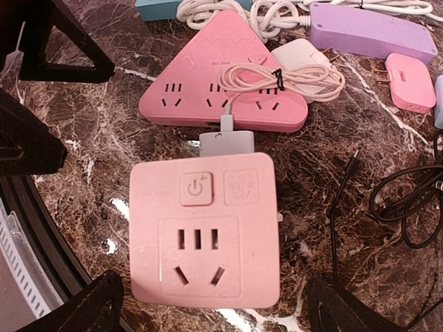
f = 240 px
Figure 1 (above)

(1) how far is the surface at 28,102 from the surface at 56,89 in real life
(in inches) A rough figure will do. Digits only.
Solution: 3
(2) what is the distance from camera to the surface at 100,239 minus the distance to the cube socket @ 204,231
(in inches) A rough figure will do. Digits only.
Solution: 5
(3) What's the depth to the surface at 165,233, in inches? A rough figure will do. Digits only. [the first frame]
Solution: 3
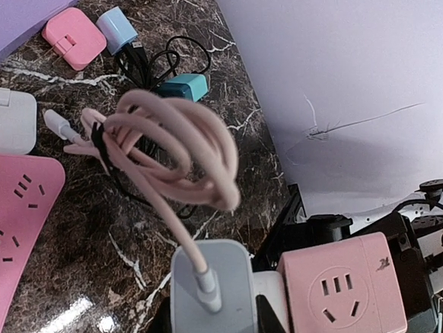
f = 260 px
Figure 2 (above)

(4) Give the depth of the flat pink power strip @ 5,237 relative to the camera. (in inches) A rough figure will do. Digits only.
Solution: 5
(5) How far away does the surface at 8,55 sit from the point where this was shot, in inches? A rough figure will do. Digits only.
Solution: 6
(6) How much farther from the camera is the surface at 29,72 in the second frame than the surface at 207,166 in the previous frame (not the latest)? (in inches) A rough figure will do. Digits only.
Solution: 4
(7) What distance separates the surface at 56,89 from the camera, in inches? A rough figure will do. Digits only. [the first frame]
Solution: 11
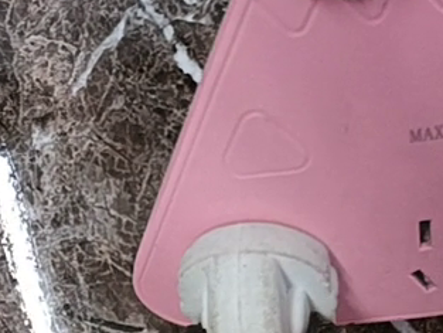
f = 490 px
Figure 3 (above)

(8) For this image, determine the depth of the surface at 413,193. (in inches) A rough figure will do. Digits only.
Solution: 3
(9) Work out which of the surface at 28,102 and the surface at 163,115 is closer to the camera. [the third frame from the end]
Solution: surface at 163,115
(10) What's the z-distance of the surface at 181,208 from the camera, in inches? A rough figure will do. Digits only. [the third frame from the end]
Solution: 3
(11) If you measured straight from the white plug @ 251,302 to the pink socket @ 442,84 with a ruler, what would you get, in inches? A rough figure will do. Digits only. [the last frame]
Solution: 2
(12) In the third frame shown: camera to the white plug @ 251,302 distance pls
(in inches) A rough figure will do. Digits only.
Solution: 3
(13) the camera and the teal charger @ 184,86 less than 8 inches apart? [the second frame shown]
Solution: No
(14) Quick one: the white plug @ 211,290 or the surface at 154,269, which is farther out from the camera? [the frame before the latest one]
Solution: surface at 154,269
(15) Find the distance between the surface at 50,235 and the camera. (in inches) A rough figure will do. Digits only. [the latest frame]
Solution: 6
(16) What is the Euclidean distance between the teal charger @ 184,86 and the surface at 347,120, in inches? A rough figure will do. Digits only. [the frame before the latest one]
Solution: 20
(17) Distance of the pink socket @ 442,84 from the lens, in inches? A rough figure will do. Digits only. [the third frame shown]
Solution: 3
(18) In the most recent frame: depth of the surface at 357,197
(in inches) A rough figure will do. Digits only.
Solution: 3
